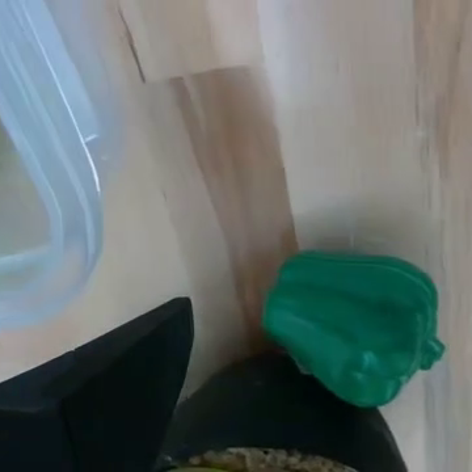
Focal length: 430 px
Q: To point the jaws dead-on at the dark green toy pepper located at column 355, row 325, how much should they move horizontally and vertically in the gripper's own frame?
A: Right by 0.7 centimeters, down by 1.1 centimeters.
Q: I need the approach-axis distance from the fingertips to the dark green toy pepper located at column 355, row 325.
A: 1.2 centimeters.
